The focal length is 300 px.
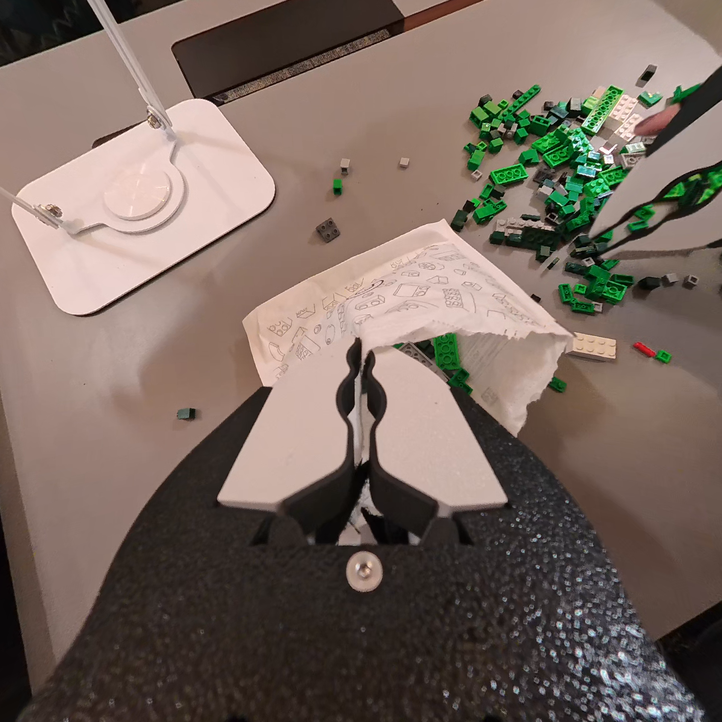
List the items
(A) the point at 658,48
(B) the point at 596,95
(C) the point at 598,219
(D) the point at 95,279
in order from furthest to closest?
(A) the point at 658,48 → (B) the point at 596,95 → (D) the point at 95,279 → (C) the point at 598,219

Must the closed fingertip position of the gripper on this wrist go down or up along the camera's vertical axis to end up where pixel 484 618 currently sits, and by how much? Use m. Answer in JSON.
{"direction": "down", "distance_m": 0.047}

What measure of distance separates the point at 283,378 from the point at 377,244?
21.7 cm

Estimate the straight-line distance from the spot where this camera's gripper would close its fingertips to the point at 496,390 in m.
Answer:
0.090

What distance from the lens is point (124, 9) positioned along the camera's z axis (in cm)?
122.3

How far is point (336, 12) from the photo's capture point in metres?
0.353

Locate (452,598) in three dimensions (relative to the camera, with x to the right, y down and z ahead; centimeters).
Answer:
(1.4, 3.6, 4.7)

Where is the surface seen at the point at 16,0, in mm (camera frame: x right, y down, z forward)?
(-1302, -1361, 1144)

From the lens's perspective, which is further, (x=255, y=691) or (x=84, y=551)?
(x=84, y=551)

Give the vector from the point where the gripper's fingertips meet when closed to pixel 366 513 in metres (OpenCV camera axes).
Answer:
(0.004, 0.121, 0.079)

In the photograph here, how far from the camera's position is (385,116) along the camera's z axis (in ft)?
1.032

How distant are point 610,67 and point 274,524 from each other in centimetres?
51.2

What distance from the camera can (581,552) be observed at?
5.6 centimetres

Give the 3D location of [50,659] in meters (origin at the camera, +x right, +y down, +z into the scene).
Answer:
(-0.214, 0.206, 0.209)

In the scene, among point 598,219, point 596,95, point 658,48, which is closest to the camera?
point 598,219

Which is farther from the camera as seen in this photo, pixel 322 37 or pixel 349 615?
pixel 322 37

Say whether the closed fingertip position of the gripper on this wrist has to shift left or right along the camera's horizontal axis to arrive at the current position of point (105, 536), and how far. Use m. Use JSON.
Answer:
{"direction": "left", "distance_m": 0.193}

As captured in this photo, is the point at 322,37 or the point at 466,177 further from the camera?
the point at 322,37

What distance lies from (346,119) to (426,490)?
0.376m

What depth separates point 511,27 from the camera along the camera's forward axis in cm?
33.8

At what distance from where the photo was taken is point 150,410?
0.818ft

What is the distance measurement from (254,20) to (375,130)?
0.715ft

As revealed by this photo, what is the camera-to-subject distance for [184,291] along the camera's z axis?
10.80 inches

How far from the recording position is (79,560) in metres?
0.224

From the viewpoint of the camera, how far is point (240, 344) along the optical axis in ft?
0.856

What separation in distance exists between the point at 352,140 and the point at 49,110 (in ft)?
1.106

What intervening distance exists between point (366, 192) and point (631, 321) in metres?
0.260
